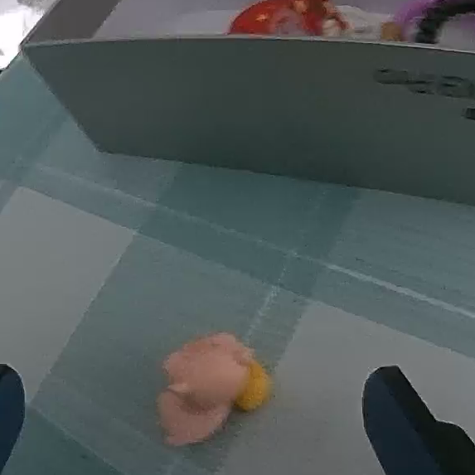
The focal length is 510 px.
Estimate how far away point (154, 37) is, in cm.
14.0
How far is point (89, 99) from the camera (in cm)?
18.5
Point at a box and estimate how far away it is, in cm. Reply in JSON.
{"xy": [133, 48], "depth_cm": 14.8}
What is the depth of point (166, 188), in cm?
19.6
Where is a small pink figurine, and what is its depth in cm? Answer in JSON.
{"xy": [216, 374], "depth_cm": 13.0}
